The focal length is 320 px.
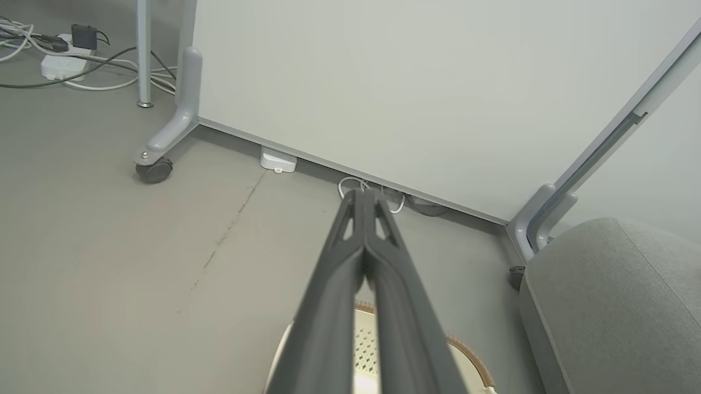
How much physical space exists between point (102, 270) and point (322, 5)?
2.020ft

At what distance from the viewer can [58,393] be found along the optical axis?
1.335 ft

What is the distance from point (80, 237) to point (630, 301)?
90.5cm

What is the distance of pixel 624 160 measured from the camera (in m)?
0.744

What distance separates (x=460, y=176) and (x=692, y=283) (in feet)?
1.621

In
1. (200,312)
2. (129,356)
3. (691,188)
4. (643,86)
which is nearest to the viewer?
(129,356)

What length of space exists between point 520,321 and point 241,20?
3.045ft

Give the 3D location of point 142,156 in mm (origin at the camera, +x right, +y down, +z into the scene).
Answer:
(-424, -83, 658)

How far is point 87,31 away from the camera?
929mm

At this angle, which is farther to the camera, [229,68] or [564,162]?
[564,162]

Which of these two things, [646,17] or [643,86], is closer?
[646,17]

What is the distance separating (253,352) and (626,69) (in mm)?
920

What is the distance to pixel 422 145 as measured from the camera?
2.551 feet

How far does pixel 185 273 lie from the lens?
57.4 cm

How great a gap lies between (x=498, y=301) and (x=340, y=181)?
0.517 m

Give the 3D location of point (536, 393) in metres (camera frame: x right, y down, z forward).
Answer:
(0.370, 0.392, 0.610)

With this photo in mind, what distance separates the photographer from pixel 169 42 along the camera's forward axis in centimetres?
120.1

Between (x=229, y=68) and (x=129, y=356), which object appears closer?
(x=129, y=356)

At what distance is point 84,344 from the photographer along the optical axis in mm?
453

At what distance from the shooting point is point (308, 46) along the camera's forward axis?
654 mm

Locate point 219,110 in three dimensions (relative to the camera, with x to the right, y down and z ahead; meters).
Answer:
(-0.319, -0.214, 0.773)

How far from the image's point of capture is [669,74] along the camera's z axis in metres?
0.604

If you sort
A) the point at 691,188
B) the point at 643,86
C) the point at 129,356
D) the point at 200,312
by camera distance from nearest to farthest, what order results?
1. the point at 129,356
2. the point at 200,312
3. the point at 643,86
4. the point at 691,188
